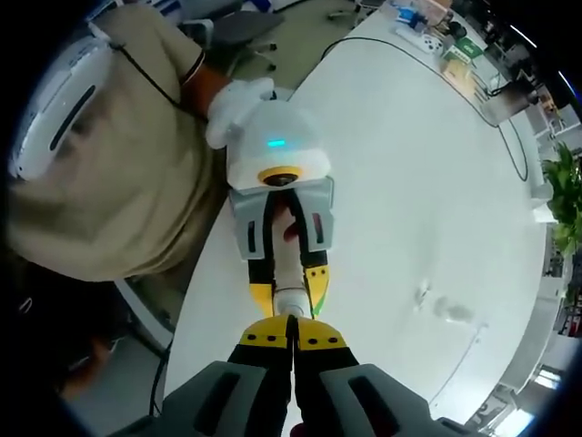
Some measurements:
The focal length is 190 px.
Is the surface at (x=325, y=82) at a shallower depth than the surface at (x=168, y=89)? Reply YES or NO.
NO
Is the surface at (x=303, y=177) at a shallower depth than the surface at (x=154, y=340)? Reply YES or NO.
YES
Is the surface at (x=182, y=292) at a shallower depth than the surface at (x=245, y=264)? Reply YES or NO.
NO
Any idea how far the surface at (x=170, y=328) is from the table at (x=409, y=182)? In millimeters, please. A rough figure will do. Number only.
473
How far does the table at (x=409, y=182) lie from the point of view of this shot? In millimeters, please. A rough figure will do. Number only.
251
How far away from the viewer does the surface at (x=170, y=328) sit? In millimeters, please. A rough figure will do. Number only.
256
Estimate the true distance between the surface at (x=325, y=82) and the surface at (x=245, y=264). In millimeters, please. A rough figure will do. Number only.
306
